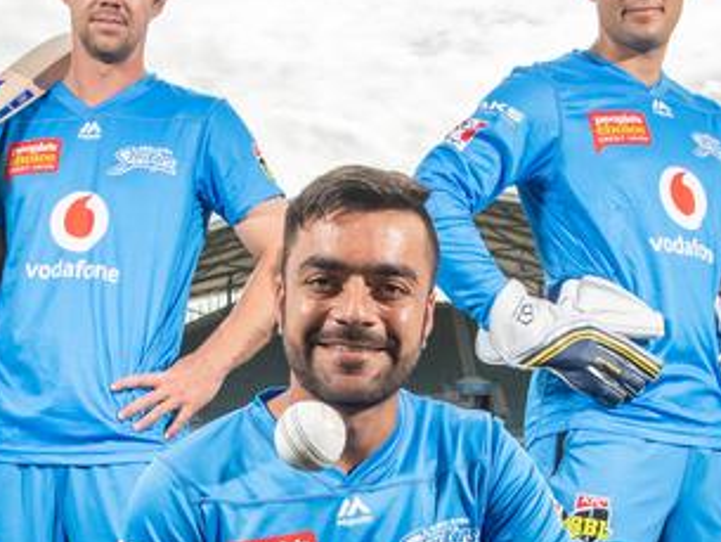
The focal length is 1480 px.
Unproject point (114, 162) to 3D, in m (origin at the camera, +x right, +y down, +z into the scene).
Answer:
(-0.69, -0.31, 4.26)

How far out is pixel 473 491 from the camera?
2938mm

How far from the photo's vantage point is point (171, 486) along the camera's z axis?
2783 millimetres

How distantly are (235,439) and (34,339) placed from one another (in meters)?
1.40

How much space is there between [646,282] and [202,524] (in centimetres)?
182

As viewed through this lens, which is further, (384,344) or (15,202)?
(15,202)

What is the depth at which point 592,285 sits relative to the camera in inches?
153

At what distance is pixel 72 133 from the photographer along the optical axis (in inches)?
170

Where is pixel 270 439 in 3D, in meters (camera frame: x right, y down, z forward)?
(-0.17, 0.32, 2.85)

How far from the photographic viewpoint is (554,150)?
434 cm

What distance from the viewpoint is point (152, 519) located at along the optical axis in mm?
2763

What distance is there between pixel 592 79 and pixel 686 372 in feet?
3.14

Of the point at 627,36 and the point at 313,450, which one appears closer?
the point at 313,450

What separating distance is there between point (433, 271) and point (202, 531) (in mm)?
651

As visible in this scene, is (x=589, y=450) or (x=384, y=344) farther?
(x=589, y=450)

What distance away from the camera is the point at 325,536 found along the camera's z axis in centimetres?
282

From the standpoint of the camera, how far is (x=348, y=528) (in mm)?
2827

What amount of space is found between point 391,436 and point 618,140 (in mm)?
1714

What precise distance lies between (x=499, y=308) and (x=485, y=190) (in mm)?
463

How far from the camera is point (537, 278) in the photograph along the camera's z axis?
138 feet

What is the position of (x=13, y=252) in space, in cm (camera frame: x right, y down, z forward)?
(-97, -5, 424)
